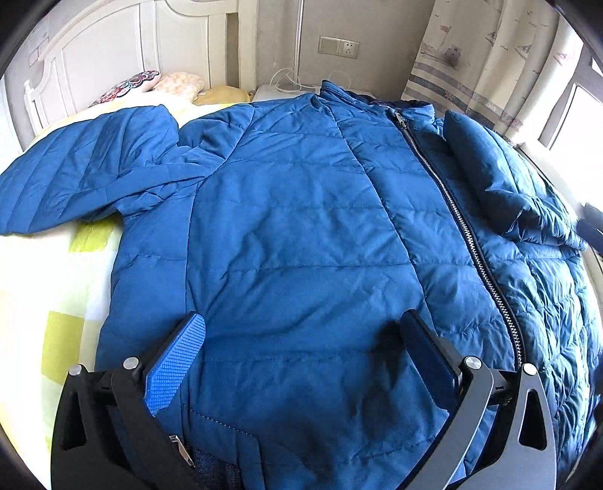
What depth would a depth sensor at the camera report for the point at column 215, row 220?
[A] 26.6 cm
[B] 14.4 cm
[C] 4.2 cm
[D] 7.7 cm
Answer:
[B] 14.4 cm
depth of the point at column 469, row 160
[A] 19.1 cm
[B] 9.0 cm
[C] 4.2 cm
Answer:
[A] 19.1 cm
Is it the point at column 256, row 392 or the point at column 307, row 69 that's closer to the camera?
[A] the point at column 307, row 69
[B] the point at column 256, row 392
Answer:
[B] the point at column 256, row 392
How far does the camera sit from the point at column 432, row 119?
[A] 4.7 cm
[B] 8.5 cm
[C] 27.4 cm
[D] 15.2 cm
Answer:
[C] 27.4 cm
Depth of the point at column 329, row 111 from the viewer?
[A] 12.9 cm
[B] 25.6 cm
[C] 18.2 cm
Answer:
[B] 25.6 cm
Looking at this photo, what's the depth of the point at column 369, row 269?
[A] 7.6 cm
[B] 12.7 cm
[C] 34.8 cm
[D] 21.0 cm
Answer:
[B] 12.7 cm
